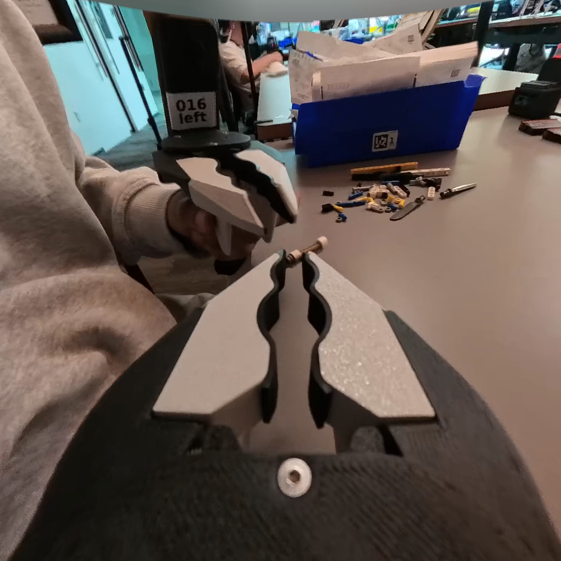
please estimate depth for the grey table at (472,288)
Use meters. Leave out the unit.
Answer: 0.238
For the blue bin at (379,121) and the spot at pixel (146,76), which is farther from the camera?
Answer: spot at pixel (146,76)
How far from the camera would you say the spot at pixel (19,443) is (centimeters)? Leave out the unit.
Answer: 14.0
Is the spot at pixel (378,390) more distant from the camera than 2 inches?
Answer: yes
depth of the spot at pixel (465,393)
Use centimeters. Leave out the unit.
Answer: 6.6
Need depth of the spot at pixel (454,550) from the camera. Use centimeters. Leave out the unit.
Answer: 4.1
